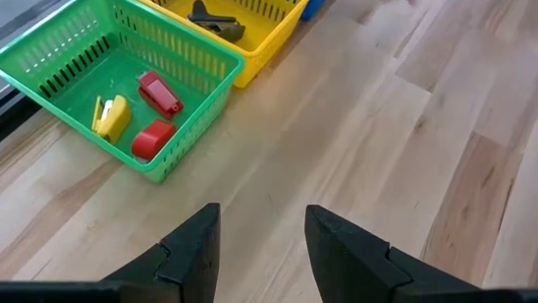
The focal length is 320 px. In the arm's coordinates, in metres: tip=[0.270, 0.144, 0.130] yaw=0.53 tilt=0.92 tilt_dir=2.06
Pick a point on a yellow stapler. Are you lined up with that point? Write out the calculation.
Yellow stapler: pixel (112, 115)
Going straight down, the gripper lands at: (243, 297)
Gap right in the picture: about -0.103 m
Gap up in the picture: about 0.127 m
Picture right, in the arm's axes = (cos(yaw), sin(yaw)) = (cos(0.53), sin(0.53)) = (0.863, 0.506)
Picture up, in the arm's axes = (-sin(yaw), cos(yaw)) = (-0.506, 0.863)
Move = gap right * picture right + gap up * picture up = -0.103 * (0.863, 0.506) + 0.127 * (-0.506, 0.863) = (-0.153, 0.057) m
New position = tip + move = (0.270, 0.144) + (-0.153, 0.057) = (0.117, 0.201) m
Length of the move = sqrt((-0.153)^2 + 0.057^2) = 0.163 m
Lined up (within 0.02 m)? 0.163 >= 0.02, so no
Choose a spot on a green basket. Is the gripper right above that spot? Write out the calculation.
Green basket: pixel (106, 39)
Going straight down, the gripper lands at: (243, 297)
Gap right in the picture: about -0.125 m
Gap up in the picture: about 0.214 m
Picture right, in the arm's axes = (cos(yaw), sin(yaw)) = (cos(0.53), sin(0.53)) = (0.863, 0.506)
Picture up, in the arm's axes = (-sin(yaw), cos(yaw)) = (-0.506, 0.863)
Move = gap right * picture right + gap up * picture up = -0.125 * (0.863, 0.506) + 0.214 * (-0.506, 0.863) = (-0.216, 0.121) m
New position = tip + move = (0.270, 0.144) + (-0.216, 0.121) = (0.054, 0.265) m
Length of the move = sqrt((-0.216)^2 + 0.121^2) = 0.248 m
Lined up (within 0.02 m)? 0.248 >= 0.02, so no
